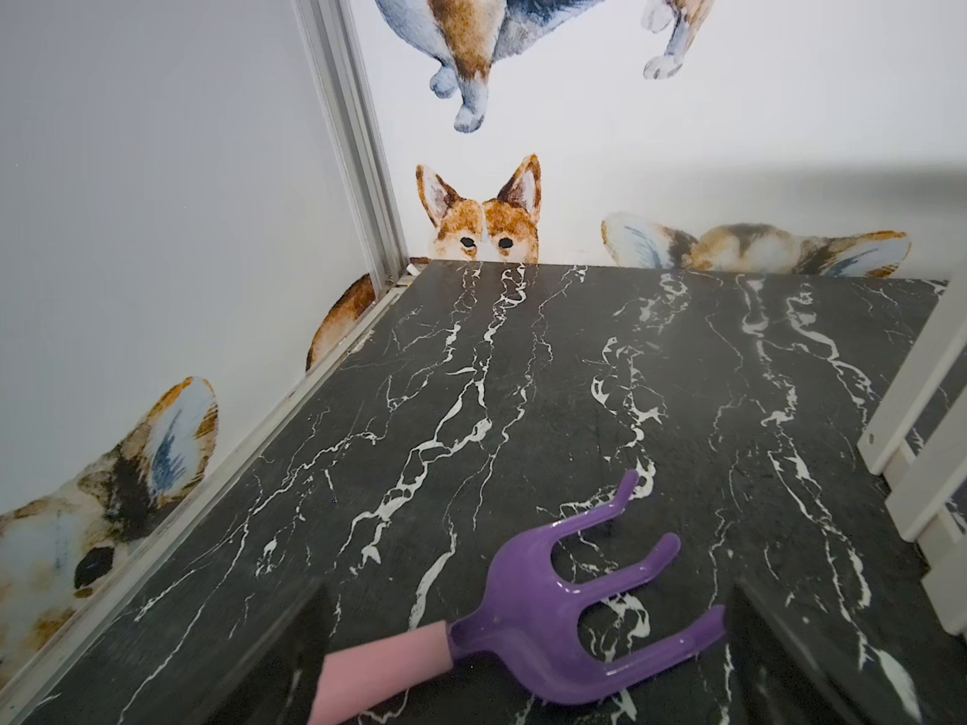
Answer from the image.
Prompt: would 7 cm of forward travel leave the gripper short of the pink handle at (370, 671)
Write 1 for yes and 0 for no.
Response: 0

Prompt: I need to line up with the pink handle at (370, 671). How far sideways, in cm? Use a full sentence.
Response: The left-right offset of the pink handle at (370, 671) with respect to the end effector is 6.1 cm to the left.

